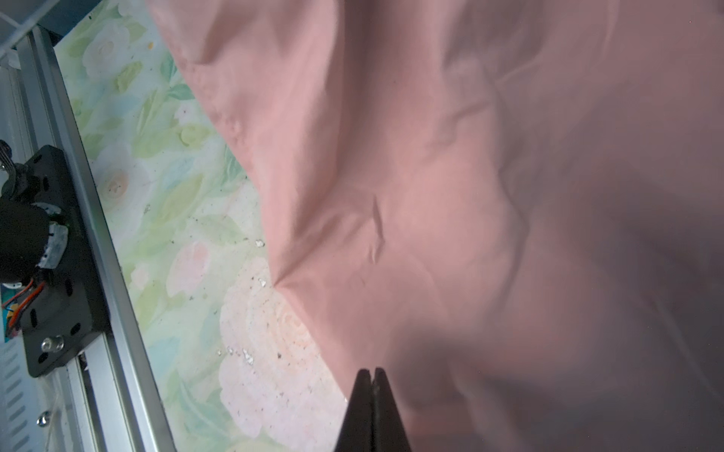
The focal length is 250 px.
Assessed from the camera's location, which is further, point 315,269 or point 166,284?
point 166,284

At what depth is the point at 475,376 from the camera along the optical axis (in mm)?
129

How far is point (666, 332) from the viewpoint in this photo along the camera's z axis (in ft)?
0.373

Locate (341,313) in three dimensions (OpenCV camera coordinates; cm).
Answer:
(-1.6, 4.5, 15.3)

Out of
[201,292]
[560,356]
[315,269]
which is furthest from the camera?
[201,292]

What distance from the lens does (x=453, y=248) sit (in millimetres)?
134

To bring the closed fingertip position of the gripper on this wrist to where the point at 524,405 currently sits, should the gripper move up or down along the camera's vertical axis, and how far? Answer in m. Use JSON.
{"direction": "down", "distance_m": 0.027}

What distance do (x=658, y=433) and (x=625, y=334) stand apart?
0.127 feet

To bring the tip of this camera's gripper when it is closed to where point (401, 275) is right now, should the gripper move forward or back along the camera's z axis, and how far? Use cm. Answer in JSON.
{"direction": "forward", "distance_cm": 4.9}

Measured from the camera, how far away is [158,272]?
0.652ft

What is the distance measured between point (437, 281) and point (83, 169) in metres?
0.340

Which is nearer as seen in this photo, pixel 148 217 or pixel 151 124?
pixel 148 217

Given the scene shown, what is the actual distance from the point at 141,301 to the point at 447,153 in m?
0.243

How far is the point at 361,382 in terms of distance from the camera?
0.084 metres

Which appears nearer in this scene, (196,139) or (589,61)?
(589,61)

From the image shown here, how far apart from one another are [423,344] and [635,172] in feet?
0.436

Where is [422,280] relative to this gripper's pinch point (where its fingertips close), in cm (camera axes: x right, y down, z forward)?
(3.1, -2.7, 4.5)

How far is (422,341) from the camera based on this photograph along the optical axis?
0.138 metres

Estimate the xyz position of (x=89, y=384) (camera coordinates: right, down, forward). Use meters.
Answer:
(-0.213, 0.107, 0.194)

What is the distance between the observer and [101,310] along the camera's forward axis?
0.200 meters

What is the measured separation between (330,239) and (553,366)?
0.131 meters

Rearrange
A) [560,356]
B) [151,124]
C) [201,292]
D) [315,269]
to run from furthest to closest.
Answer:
[151,124] → [201,292] → [315,269] → [560,356]

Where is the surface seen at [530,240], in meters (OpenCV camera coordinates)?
(0.082, 0.003, 0.129)

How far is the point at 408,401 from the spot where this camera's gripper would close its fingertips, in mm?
56

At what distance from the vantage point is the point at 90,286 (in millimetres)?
204

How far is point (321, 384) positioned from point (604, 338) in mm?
147

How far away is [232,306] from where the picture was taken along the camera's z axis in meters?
0.177
